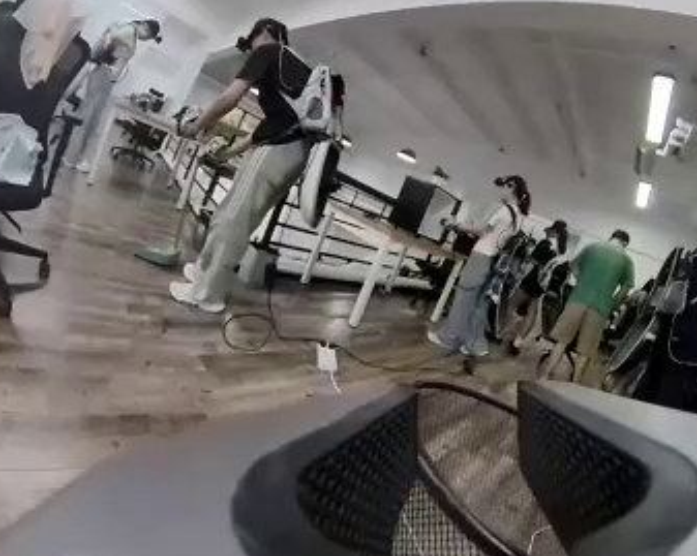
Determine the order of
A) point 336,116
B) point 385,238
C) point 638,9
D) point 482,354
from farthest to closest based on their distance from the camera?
1. point 482,354
2. point 385,238
3. point 336,116
4. point 638,9

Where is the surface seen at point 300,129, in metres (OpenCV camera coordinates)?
(-0.268, -0.719, 1.501)

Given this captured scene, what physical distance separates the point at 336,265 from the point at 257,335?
1.695 meters

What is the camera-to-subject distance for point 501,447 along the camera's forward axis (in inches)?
57.07

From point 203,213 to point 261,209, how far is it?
3.904ft

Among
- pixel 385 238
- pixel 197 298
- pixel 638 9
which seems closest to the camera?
pixel 638 9

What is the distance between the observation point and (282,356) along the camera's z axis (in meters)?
1.740

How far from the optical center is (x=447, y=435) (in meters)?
1.481

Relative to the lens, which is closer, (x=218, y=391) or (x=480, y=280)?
(x=218, y=391)

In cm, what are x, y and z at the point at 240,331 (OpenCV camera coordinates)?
(-59.1, 29.5, 181.1)

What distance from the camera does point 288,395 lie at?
1.447 metres

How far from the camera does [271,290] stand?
2525 millimetres

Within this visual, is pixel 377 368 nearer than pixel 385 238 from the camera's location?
Yes

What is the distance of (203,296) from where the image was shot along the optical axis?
71.89 inches

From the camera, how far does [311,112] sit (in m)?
1.452

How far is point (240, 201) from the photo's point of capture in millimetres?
1621

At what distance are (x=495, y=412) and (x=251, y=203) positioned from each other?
6.107 feet

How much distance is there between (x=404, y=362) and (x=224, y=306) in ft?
3.873

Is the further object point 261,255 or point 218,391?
point 261,255

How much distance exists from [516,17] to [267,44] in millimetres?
1348

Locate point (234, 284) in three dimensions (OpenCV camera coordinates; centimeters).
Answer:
(-81.1, 5.4, 235.2)

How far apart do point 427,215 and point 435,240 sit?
0.326 meters

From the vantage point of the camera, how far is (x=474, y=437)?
4.941ft
